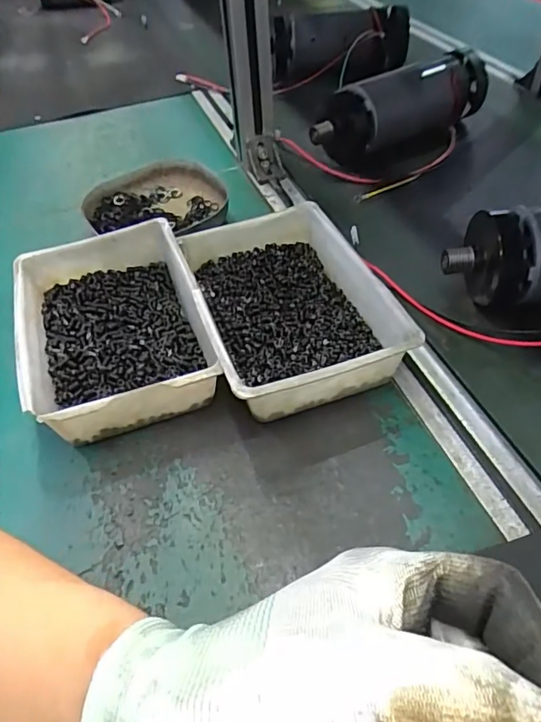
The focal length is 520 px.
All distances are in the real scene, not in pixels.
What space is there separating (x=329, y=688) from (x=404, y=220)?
51.8 cm

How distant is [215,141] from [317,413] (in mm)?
472

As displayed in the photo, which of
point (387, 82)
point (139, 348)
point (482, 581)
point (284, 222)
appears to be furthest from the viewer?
point (387, 82)

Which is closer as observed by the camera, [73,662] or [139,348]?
[73,662]

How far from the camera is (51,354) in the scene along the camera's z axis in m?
0.412

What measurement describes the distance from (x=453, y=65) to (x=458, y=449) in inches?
19.19

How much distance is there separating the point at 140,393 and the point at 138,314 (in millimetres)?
124

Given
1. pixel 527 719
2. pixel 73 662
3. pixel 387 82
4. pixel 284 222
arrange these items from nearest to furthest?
pixel 527 719
pixel 73 662
pixel 284 222
pixel 387 82

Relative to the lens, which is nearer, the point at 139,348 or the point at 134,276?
the point at 139,348

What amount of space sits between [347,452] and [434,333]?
135mm

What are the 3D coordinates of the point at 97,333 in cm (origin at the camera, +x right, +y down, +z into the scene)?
(-14.2, -2.3, 42.9)

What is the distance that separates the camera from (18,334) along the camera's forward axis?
0.394 metres

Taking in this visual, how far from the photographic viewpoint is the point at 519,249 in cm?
41.0

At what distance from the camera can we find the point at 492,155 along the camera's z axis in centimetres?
62.1

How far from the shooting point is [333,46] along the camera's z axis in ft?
2.524

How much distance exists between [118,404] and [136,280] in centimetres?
16.9

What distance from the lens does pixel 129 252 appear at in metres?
0.488

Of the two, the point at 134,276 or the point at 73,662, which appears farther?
the point at 134,276

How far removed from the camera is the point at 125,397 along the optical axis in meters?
0.352

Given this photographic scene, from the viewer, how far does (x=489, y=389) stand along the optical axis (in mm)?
397

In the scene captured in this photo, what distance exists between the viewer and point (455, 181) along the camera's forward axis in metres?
0.596

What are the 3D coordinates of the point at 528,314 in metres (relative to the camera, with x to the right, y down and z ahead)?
(0.224, -0.040, 0.450)

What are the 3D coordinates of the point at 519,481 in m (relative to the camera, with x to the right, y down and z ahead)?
(0.163, 0.079, 0.340)
